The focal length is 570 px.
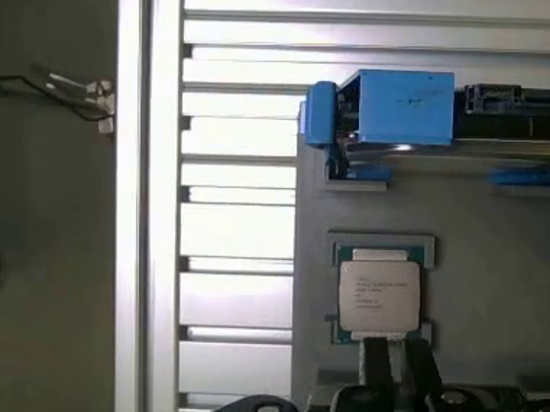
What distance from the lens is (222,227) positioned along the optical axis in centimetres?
32.7

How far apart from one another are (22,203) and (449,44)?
1093mm

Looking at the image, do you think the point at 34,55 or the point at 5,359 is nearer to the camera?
the point at 34,55

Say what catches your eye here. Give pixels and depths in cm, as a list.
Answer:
- cpu (384, 294): 29.3 cm

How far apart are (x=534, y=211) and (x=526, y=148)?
0.155 m

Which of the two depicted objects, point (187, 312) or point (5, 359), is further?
point (5, 359)

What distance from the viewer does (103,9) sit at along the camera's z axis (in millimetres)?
1140

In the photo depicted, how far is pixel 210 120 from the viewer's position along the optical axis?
32.5 cm

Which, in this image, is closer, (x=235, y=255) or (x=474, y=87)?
(x=474, y=87)

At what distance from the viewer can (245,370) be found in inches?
12.96

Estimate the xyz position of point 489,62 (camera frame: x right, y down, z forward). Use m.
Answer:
(0.117, -0.079, 0.299)

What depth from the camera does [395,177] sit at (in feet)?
0.994

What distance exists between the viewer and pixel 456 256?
0.986ft

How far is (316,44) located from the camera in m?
0.312

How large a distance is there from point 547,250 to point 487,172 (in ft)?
0.177

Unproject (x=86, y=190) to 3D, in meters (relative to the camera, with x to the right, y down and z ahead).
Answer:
(-0.373, -0.032, 1.189)

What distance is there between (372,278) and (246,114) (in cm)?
11.4

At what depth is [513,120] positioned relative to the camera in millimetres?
153
